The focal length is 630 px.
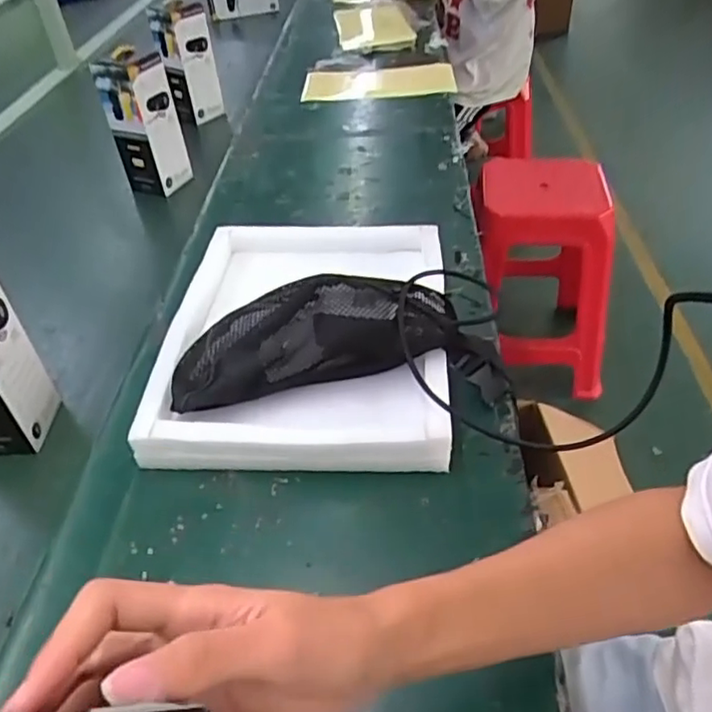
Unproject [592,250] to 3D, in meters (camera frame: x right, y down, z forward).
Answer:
(0.537, -0.241, 1.435)

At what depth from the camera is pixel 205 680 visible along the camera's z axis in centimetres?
23.7

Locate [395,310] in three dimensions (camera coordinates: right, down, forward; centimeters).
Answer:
(3.8, -4.3, 59.5)

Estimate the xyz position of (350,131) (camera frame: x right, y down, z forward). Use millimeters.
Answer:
(-10, -426, 1199)

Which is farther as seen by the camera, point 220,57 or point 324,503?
point 220,57

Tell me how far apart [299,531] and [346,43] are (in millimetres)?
1550

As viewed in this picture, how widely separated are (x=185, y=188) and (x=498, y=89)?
4.150 feet

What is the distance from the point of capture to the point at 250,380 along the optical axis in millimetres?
595

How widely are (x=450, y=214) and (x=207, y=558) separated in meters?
0.604

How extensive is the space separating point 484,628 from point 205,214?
0.778m

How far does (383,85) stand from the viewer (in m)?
1.435

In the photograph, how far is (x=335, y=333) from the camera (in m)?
0.594

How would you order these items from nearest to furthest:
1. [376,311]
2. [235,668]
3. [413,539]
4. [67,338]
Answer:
[235,668], [413,539], [376,311], [67,338]

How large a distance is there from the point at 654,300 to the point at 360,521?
7.547ft

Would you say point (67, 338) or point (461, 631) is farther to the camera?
point (67, 338)

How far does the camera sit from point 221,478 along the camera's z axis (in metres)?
0.576

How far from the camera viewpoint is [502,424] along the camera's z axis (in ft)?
1.964

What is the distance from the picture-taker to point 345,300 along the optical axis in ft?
1.948

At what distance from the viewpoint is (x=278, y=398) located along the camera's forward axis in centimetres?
60.5

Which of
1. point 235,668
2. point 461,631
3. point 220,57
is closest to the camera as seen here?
point 235,668

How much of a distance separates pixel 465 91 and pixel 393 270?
1.411 meters

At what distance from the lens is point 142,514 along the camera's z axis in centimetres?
54.9

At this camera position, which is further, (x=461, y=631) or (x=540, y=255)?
(x=540, y=255)
